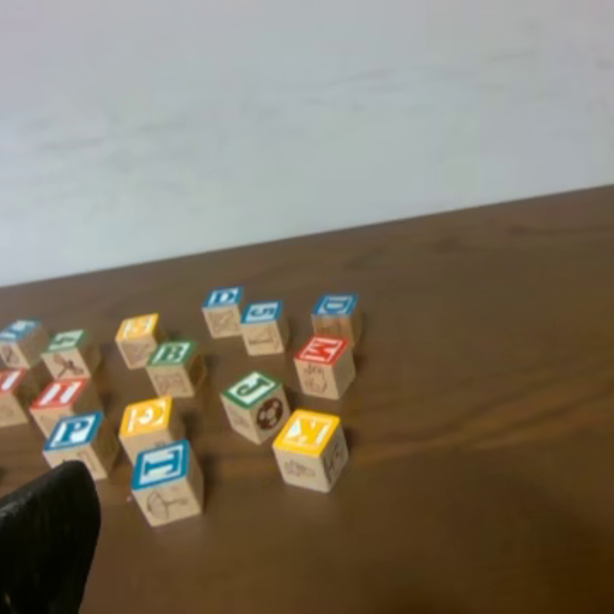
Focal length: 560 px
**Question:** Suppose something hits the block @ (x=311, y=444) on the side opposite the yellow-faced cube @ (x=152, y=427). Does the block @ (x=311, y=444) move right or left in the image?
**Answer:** Left

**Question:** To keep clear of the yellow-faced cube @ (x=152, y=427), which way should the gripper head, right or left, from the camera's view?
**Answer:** Right

